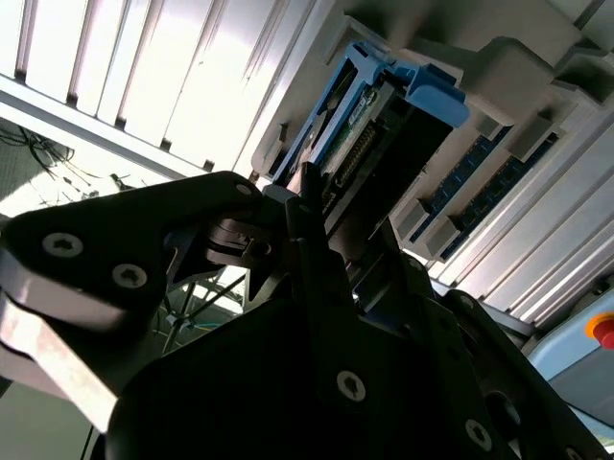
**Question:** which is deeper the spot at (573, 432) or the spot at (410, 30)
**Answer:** The spot at (410, 30) is the more distant one.

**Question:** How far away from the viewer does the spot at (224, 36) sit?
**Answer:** I'd say 28.3 cm.

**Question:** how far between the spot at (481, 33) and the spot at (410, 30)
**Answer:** Close to 5.3 cm.

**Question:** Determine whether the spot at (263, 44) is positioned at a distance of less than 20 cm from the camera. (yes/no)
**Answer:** no

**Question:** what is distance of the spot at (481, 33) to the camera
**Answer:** Its depth is about 27.7 cm.

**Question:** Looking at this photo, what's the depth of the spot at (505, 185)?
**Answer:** 31.5 cm, roughly.

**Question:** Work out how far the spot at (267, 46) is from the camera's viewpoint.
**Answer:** About 28.7 cm.

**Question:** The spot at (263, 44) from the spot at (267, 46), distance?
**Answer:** Straight line: 0.3 cm.

